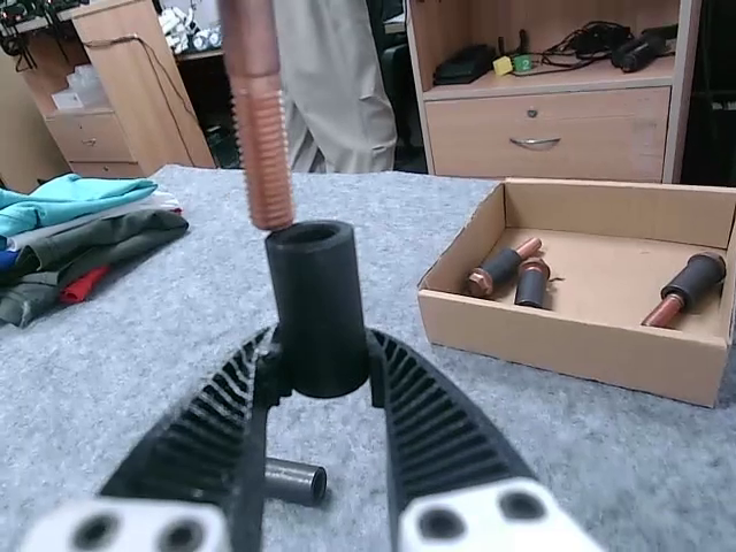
Operator: How far from the camera would you say the spot at column 116, row 299 is, in cm? Round it. Answer in JSON.
Robot: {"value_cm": 45}
Operator: Say which is nearer to the lens: the spot at column 711, row 78 or the spot at column 132, row 89. Answer in JSON.
Robot: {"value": "spot at column 711, row 78"}
Operator: How far off is the spot at column 301, row 207 from whoever took this picture, in cm? Round it. Answer in JSON.
Robot: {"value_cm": 53}
Operator: Given the spot at column 668, row 265 and the spot at column 198, row 477, return the one farther from the camera. Answer in JSON.
Robot: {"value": "spot at column 668, row 265"}
Operator: How far is the spot at column 668, row 265 located from the spot at column 198, row 477, in cm? Round it. Answer in JSON.
Robot: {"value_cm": 32}
Operator: dist the spot at column 711, row 78 to the spot at column 116, row 299, in cm? Round it. Answer in JSON.
Robot: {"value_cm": 111}
